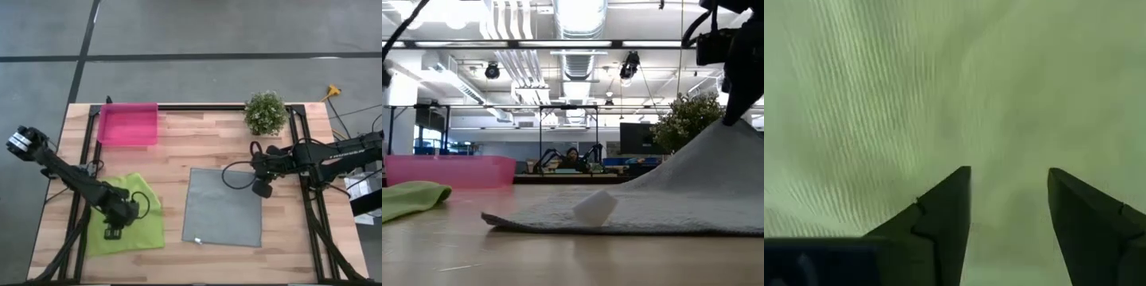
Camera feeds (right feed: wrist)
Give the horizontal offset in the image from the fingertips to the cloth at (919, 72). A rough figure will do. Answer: To be in line with the cloth at (919, 72), the fingertips should slide 4 centimetres left.
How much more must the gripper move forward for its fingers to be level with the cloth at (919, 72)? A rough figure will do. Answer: Projected onto the approach axis, the distance from the fingertips to the cloth at (919, 72) comes to 2 centimetres.
